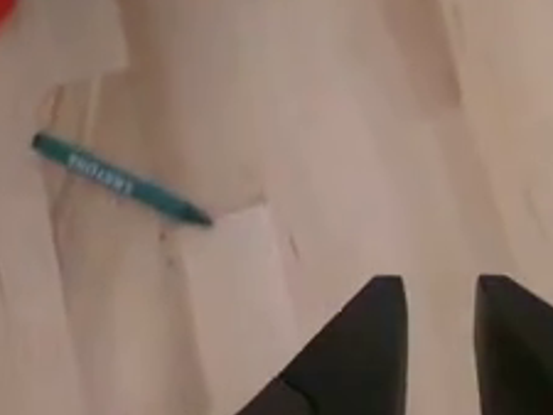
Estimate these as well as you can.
deeper of point 522,263 and point 544,342:
Point 522,263
depth to point 296,28:
14.3 inches
point 298,87 to point 497,268 dist:
4.6 inches
measured depth of point 298,87:
14.0 inches
point 497,268 depth value:
12.7 inches
point 475,40 observed depth:
13.7 inches
range point 414,69 to point 522,263:
3.8 inches
